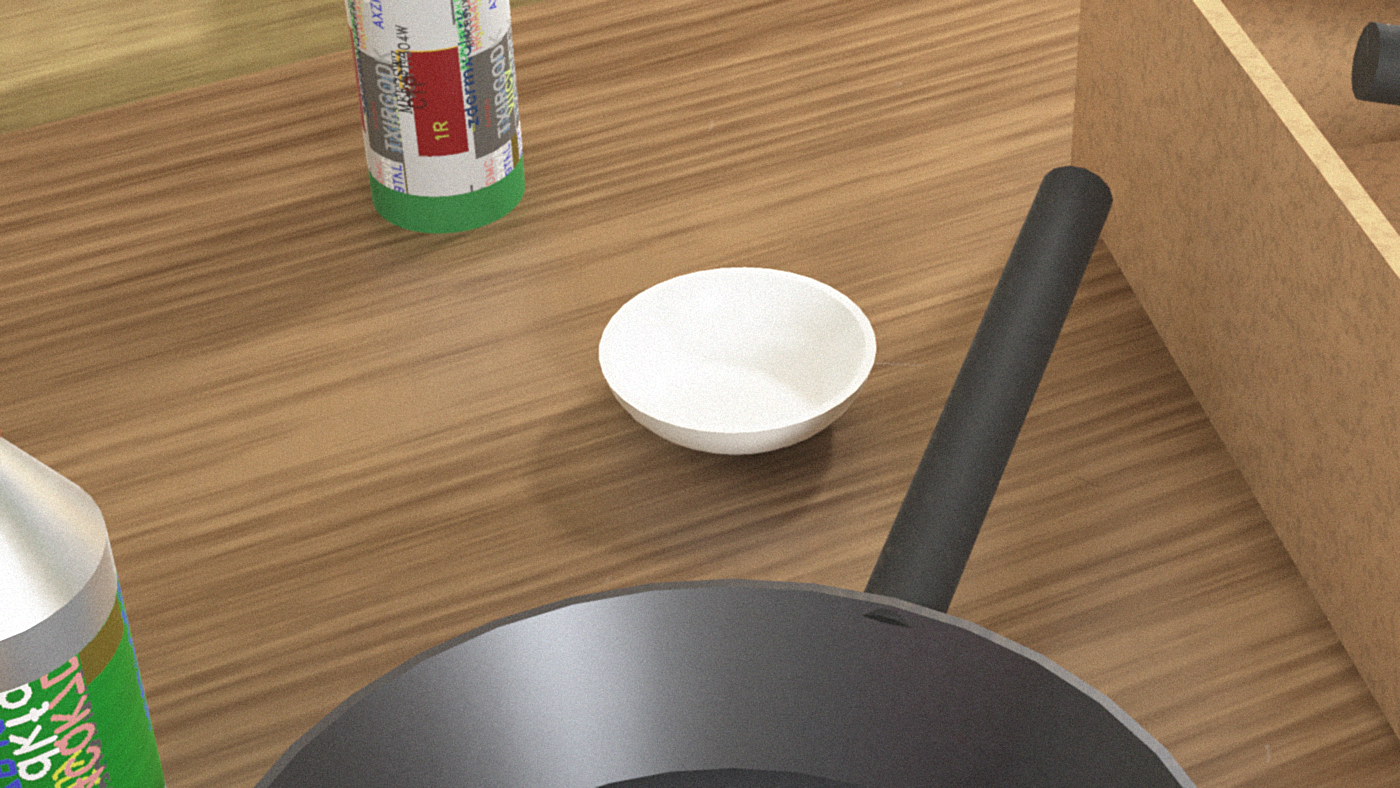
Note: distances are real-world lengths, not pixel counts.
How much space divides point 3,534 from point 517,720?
0.479 feet

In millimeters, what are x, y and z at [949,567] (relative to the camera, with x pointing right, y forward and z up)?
(64, 659, -45)

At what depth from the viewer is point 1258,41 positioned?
85.2 cm

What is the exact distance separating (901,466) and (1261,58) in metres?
0.158

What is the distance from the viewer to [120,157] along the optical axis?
91.4 centimetres

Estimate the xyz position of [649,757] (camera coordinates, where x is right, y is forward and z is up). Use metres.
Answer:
(-0.013, 0.658, -0.093)

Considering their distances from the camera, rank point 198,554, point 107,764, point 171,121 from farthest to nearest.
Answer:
point 171,121, point 198,554, point 107,764

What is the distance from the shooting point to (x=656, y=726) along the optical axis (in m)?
0.658

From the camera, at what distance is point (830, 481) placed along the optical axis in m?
0.756

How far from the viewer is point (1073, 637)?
70.0 centimetres

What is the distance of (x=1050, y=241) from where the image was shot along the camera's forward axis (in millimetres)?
728

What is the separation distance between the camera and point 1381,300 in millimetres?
634

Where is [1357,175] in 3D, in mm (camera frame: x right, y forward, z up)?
(223, 871, 74)

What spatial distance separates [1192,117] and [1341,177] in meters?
0.097

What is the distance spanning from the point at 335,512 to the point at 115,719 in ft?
0.534

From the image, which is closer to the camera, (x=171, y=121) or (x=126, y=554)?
(x=126, y=554)

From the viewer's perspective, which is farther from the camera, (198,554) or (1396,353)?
(198,554)

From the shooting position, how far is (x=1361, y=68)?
710 mm

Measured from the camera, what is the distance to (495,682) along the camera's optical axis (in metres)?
0.645

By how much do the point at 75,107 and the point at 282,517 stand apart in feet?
1.072

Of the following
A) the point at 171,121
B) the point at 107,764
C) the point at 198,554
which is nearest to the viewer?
the point at 107,764

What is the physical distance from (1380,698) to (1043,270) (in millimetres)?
149

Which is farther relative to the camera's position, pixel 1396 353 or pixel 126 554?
pixel 126 554
